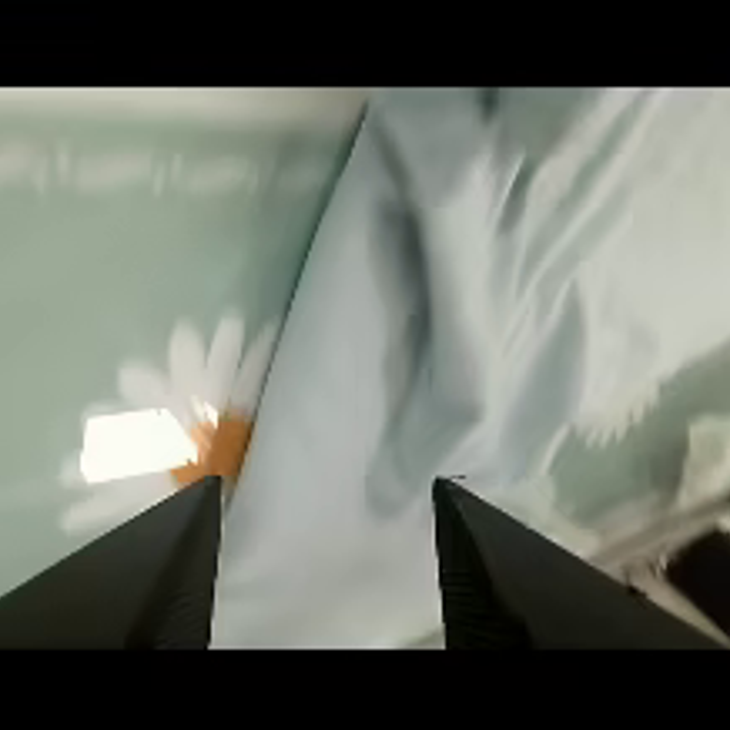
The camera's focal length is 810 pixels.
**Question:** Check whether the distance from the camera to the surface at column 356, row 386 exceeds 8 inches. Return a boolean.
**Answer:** True

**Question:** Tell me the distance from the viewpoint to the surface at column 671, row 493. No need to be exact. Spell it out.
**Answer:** Twenty-five inches

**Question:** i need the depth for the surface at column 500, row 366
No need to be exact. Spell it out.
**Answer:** Sixteen inches

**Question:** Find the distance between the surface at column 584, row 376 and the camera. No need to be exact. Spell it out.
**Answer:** Eighteen inches

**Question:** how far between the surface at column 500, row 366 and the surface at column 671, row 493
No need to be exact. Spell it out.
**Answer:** Twelve inches

